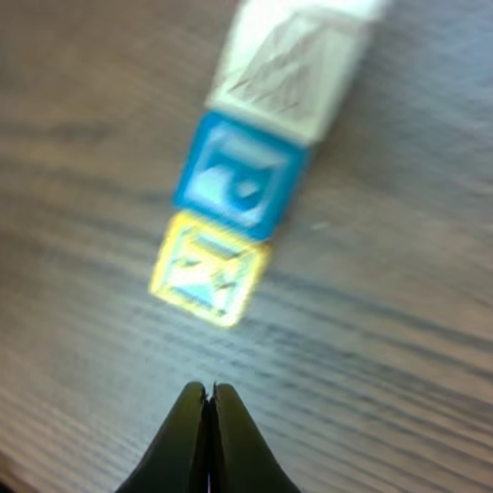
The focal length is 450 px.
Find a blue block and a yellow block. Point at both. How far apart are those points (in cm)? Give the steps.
Blue block: at (245, 165), depth ≈ 12.2 cm
Yellow block: at (212, 260), depth ≈ 13.4 cm
Offset across the image ≈ 2.8 cm
Depth offset = 13.4 − 12.2 = 1.2 cm
Distance = √(offset across the image² + depth offset²) = √(2.8² + 1.2²) = 3.0 cm
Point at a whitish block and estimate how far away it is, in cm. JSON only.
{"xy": [297, 41], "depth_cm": 10.9}
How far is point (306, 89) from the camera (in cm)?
11.2
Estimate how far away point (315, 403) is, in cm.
17.2
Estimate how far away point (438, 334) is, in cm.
15.0
